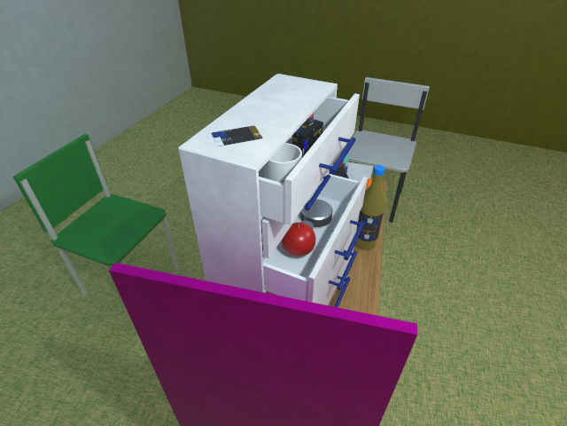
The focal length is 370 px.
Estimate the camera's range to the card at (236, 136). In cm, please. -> approx. 69.4 centimeters
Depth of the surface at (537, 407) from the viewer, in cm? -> approx. 171.2 centimeters
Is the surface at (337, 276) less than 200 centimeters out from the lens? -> yes
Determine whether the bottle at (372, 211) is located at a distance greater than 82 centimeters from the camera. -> yes
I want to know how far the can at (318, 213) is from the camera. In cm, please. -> approx. 97.6 centimeters
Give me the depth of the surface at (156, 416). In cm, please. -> approx. 168.2 centimeters
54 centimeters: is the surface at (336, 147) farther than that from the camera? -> yes
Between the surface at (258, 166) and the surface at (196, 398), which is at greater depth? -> the surface at (196, 398)
